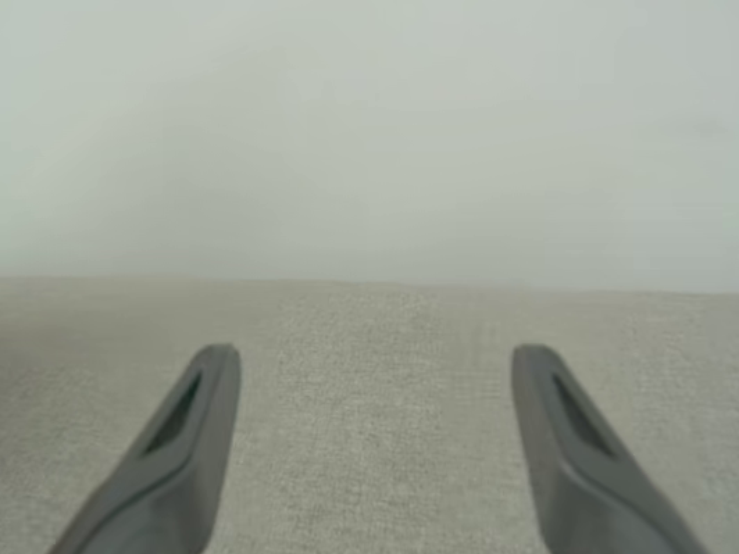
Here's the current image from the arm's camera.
Estimate the camera's range to the surface at [623, 138].
Options: 0.591 metres | 0.227 metres | 0.366 metres | 0.955 metres

0.591 metres

I'd like the distance from the camera to the surface at [493, 107].
Options: 2.881 metres | 0.598 metres | 1.313 metres

0.598 metres

From the surface at [493, 107], how far is the surface at [371, 511]?
Options: 0.196 metres | 1.817 metres | 0.865 metres | 0.411 metres

0.411 metres

From where this photo was taken, how far away is the surface at [420, 188]?
Options: 0.642 metres | 0.375 metres

0.642 metres

